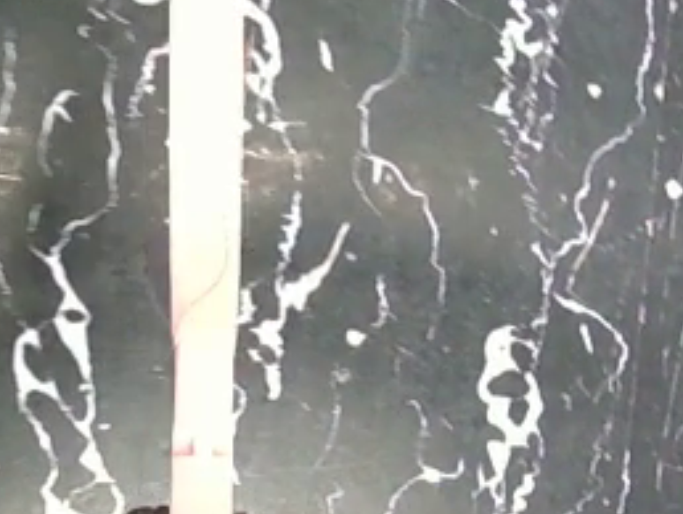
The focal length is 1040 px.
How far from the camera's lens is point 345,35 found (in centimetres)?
36.6

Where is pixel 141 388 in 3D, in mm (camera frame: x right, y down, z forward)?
(-66, 43, 338)

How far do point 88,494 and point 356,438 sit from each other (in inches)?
3.76

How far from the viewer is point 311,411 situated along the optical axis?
35.8 cm

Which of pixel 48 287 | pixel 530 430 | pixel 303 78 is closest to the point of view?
pixel 48 287

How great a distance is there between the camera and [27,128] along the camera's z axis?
0.328 metres

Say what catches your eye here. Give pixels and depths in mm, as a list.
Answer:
- brush [207,165]: 142 mm

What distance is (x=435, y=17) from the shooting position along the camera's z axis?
378 mm

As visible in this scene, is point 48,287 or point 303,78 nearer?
point 48,287

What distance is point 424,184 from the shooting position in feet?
1.230

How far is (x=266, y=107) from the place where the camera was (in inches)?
14.00

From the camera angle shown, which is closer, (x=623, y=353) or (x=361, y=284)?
(x=361, y=284)

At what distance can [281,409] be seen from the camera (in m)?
0.354

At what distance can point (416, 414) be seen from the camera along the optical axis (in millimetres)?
372

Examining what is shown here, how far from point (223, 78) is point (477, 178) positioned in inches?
9.65

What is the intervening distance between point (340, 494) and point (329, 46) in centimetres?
15.3

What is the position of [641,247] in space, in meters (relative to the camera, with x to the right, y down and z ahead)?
(0.110, -0.002, 0.405)
